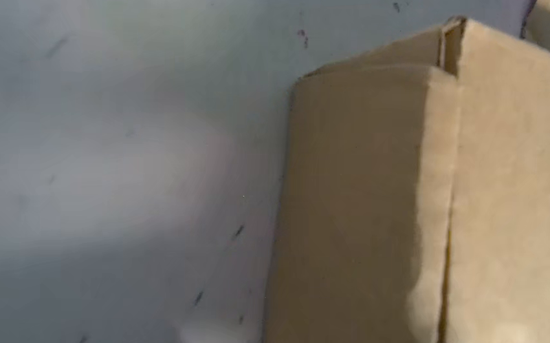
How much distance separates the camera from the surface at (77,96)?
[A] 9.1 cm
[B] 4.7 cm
A
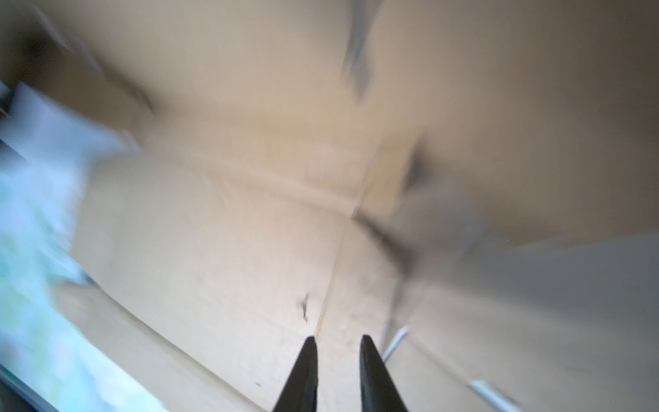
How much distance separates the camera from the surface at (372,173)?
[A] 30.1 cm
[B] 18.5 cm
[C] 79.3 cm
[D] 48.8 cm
B
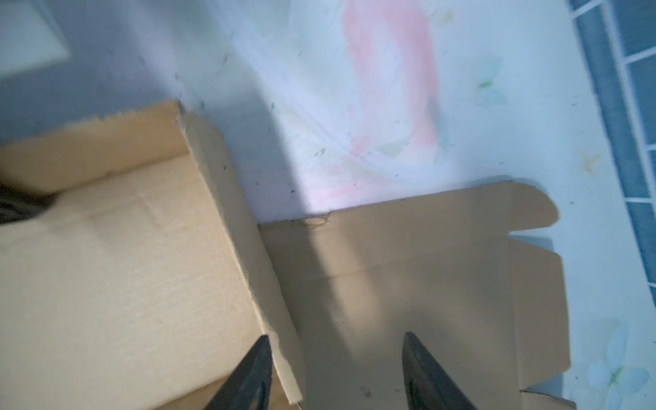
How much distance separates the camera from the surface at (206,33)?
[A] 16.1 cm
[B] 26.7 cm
A
